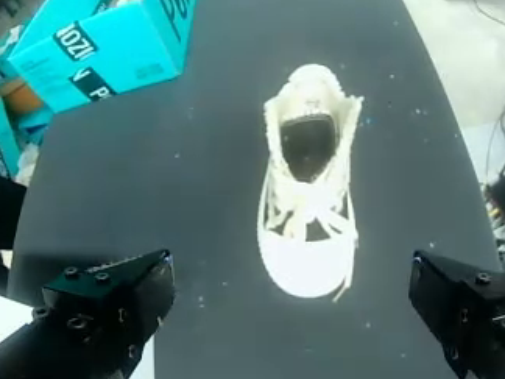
Not the length, the width: how wide is the white shoe located at (306, 226) (centimetres)? Spell it out.
Answer: seven centimetres
At what distance from the camera does the teal shoebox located at (84, 50) appear (centimetres)? Spell it out.
Answer: forty-one centimetres
Depth estimate for the white shoe located at (306, 226), please. Give it in centimetres. Spell it out.
Answer: twenty-nine centimetres
